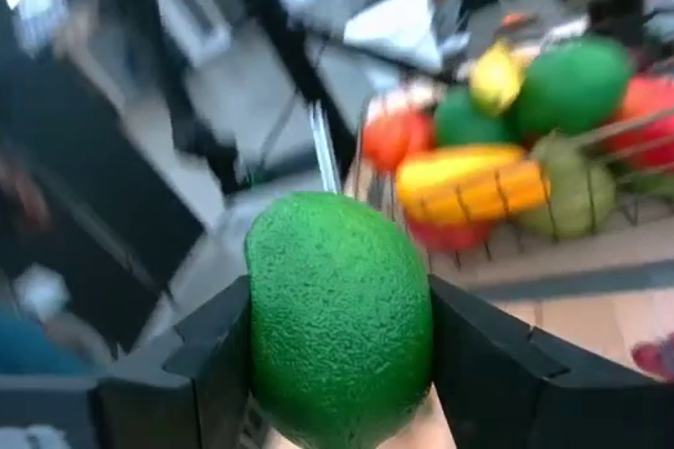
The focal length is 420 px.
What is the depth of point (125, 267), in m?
2.166
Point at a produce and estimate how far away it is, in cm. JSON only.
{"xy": [583, 185], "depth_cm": 32.5}
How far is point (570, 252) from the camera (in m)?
0.352
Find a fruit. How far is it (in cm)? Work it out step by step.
Location: (577, 75)
Opposite edges: (555, 46), (583, 130)
Size in pixels = √((583 - 555)² + (130 - 46)²) = 89 px
Actual size ≈ 6.7 cm
Depth = focal length × actual size / size in pixels = 420 × 6.7 / 89 = 31.6 cm
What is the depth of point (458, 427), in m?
0.082
